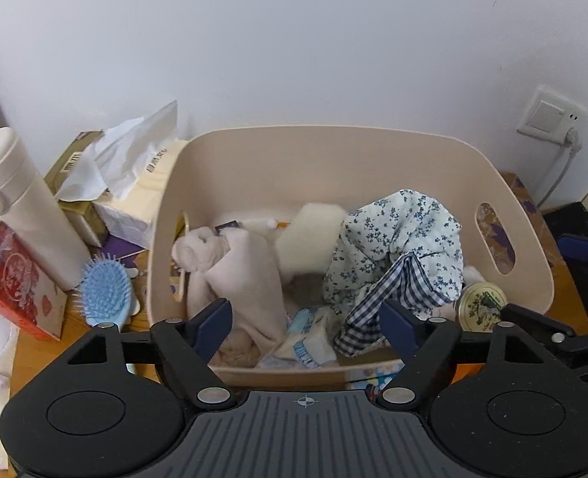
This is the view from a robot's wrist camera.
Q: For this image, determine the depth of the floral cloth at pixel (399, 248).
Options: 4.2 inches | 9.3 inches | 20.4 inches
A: 9.3 inches
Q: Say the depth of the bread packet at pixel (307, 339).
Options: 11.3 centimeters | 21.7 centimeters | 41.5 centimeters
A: 21.7 centimeters
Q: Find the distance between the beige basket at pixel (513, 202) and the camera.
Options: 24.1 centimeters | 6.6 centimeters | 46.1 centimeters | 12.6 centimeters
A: 24.1 centimeters
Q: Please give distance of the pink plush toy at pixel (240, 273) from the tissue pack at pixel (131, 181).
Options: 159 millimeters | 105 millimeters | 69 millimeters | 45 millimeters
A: 159 millimeters
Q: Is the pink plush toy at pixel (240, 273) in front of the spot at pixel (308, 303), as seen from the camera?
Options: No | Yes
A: Yes
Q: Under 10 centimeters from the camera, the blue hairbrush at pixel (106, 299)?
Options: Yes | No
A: No
